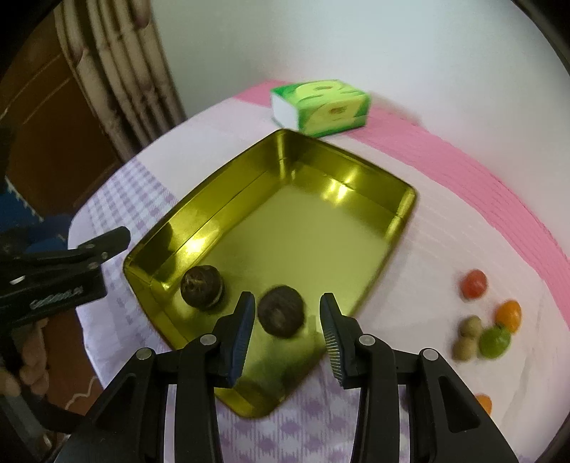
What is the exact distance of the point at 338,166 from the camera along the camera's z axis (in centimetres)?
23.1

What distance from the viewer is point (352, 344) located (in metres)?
0.075

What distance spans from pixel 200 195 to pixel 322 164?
5.58 inches

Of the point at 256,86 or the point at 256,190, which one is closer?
the point at 256,190

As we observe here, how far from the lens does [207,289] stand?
0.171 m

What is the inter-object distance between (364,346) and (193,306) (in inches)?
5.98

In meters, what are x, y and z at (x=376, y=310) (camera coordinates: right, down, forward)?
(0.080, 0.061, 0.176)

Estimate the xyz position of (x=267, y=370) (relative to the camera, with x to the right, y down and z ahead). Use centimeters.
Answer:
(-1.4, 10.5, 15.6)

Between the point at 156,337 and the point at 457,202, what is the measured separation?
0.395 m

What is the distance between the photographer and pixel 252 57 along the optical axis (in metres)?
0.444

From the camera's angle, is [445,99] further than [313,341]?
Yes

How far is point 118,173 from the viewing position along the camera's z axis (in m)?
0.316

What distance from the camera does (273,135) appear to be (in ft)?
0.771

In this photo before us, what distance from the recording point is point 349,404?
0.136m

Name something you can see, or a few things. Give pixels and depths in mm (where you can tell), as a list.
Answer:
- orange fruit (508,313)
- green fruit (494,342)
- red-orange fruit (473,284)
- gold metal tray (228,221): 232 mm
- green tissue pack (320,106): 259 mm

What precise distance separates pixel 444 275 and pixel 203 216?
0.866ft

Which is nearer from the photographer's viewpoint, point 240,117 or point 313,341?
point 313,341

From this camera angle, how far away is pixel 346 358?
6.9 cm
